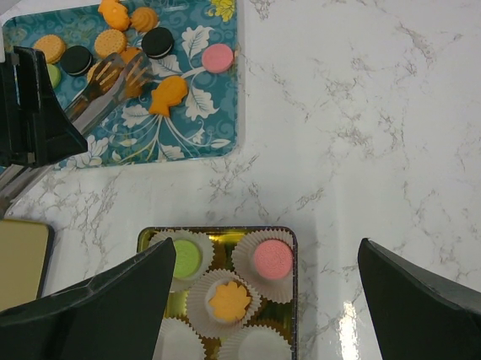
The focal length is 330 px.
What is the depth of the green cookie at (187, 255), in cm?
38.5
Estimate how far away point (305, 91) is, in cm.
43.0
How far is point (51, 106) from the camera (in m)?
0.304
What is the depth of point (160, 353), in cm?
36.0
